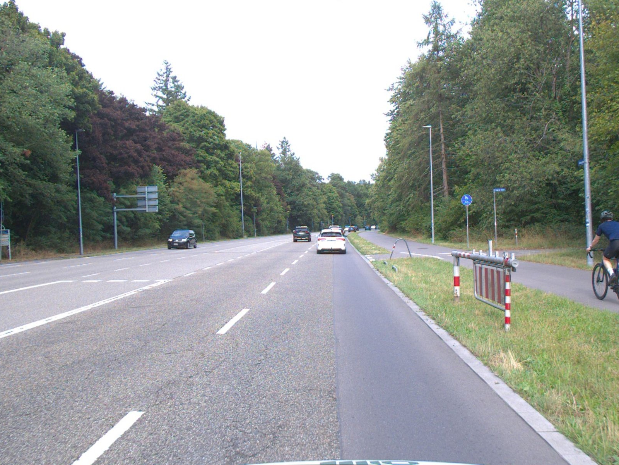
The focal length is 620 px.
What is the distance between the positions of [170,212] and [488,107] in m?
38.4

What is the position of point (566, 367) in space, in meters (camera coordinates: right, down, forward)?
(2.76, 1.38, 6.61)

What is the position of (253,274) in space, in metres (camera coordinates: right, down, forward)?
(-1.96, 1.38, 21.88)

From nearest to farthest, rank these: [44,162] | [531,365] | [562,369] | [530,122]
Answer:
[562,369] < [531,365] < [530,122] < [44,162]

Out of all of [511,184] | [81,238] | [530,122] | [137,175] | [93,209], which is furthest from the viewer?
[137,175]

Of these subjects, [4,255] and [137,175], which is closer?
[4,255]

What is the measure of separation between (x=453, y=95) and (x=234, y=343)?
174 ft

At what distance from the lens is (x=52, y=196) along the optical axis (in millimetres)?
40421

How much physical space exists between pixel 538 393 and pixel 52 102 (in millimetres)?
35371

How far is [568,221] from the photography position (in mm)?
33441

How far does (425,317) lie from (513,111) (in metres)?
35.5

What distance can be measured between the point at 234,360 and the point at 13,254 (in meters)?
37.9

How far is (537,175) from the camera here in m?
33.6

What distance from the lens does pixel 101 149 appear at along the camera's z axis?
191ft

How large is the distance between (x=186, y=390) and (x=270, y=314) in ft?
18.4

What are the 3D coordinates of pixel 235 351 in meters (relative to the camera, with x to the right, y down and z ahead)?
(-0.95, 1.47, 8.15)

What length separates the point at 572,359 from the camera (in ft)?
24.1

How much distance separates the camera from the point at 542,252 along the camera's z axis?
25845 mm

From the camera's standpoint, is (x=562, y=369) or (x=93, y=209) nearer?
(x=562, y=369)

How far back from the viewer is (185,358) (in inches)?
308

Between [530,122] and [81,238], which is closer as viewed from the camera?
[530,122]

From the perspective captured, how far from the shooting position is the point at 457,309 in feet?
38.7

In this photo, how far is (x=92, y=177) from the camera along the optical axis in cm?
4832
